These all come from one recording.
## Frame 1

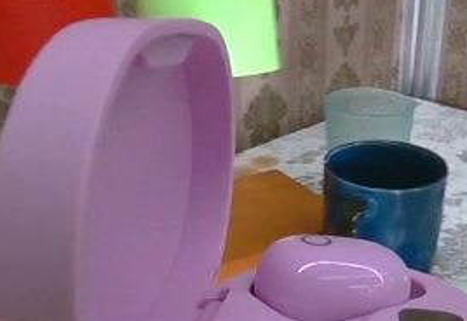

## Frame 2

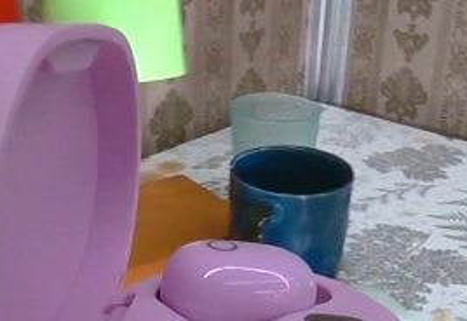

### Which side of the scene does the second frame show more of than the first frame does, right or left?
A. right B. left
A

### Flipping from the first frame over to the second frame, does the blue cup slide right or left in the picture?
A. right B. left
B

